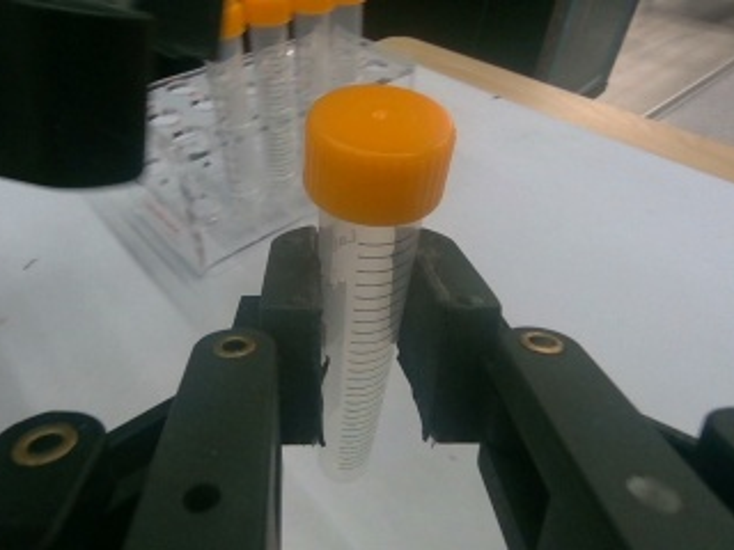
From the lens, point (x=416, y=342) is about 8.3cm away.
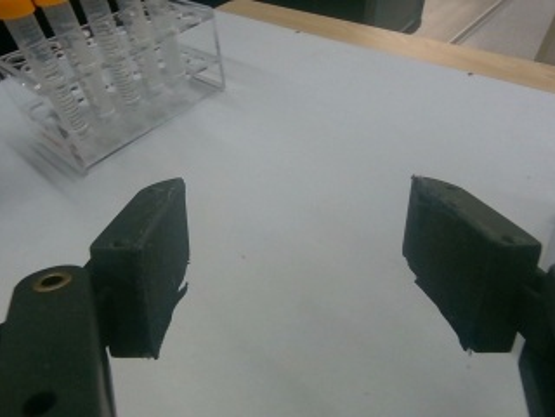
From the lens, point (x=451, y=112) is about 31.4cm away.
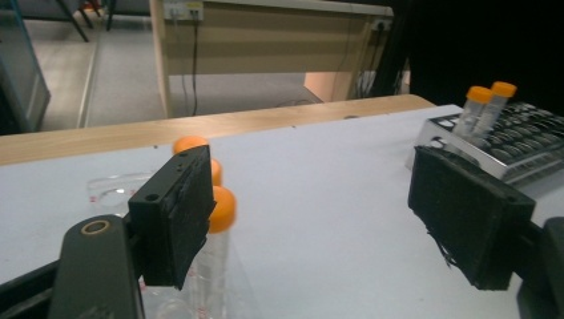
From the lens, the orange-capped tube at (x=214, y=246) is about 14.0cm away.
